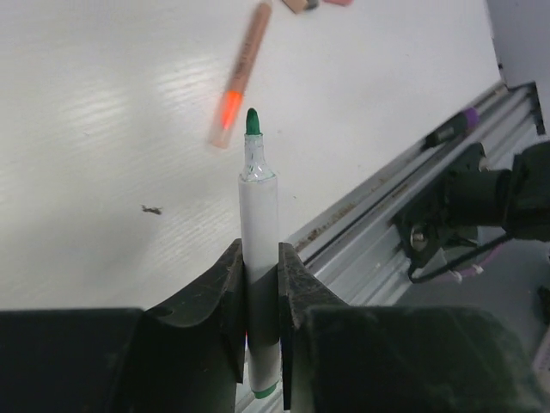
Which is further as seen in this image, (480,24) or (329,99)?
(480,24)

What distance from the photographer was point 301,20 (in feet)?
0.901

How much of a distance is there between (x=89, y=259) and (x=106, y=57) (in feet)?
0.382

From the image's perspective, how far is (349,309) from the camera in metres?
0.035

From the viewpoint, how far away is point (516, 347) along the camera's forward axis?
0.032 metres

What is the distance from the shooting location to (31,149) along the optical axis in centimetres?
17.3

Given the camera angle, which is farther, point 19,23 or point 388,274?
point 388,274

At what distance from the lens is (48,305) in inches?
7.01

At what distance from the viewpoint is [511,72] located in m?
0.536

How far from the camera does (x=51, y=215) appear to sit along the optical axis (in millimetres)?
178

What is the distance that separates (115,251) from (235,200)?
0.086 m

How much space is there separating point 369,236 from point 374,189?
0.049 m

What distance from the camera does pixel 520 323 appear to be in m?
0.533

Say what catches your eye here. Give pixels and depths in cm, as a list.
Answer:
- whitish pen barrel [258,206]: 10.7 cm

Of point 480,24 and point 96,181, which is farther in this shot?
point 480,24

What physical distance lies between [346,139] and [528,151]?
0.173m

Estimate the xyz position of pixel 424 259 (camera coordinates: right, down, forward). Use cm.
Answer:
(16.0, 5.2, 36.5)

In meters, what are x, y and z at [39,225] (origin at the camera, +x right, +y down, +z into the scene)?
(-0.125, 0.008, 0.176)
